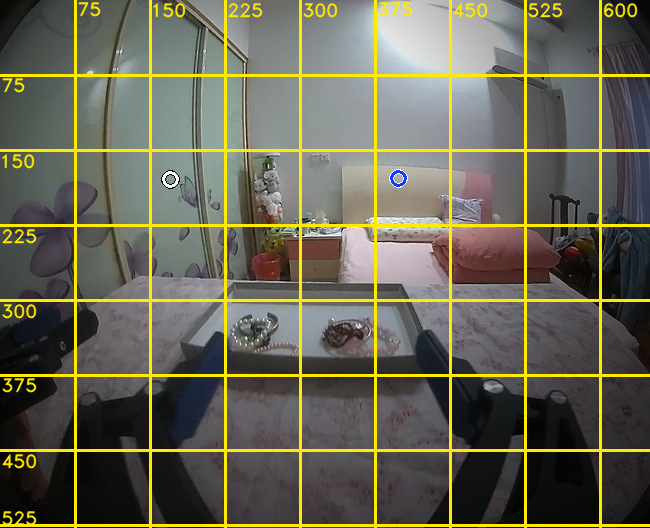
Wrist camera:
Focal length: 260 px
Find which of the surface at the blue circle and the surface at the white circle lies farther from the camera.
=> the surface at the blue circle
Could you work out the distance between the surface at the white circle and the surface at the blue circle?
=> 1.82 meters
